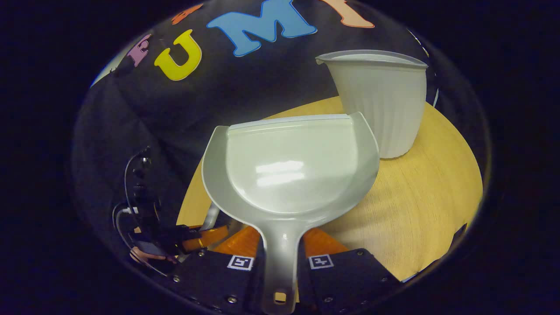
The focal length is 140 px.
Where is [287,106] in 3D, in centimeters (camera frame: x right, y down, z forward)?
(2.4, -23.7, 49.8)

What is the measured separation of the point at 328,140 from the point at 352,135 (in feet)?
0.114

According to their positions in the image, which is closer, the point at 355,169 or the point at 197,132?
the point at 355,169

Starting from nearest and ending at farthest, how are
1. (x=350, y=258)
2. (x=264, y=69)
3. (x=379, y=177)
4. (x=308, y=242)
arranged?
(x=350, y=258) < (x=308, y=242) < (x=379, y=177) < (x=264, y=69)

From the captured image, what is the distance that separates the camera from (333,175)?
0.152m

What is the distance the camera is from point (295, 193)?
0.154 metres

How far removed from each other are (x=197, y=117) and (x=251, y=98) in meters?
0.273

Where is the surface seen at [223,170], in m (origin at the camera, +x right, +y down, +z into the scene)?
(-0.075, 0.015, 0.172)

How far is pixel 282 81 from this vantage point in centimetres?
43.3

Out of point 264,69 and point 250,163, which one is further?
point 264,69

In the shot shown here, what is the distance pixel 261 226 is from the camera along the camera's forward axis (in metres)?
0.118

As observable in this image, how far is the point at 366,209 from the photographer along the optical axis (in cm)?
17.4

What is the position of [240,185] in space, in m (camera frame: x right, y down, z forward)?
(-0.050, 0.034, 0.167)

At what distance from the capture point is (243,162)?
177mm

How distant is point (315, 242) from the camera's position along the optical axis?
3.58 inches

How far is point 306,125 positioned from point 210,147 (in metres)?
0.130

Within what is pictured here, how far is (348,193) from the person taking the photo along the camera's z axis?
0.134m

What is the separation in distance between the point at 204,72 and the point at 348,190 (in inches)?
25.60

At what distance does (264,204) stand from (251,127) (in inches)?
4.63

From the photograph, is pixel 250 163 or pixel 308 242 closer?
pixel 308 242

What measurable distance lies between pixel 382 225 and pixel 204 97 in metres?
0.710

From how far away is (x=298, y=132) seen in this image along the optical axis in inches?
6.90

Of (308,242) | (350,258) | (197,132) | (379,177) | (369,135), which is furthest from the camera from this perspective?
(197,132)
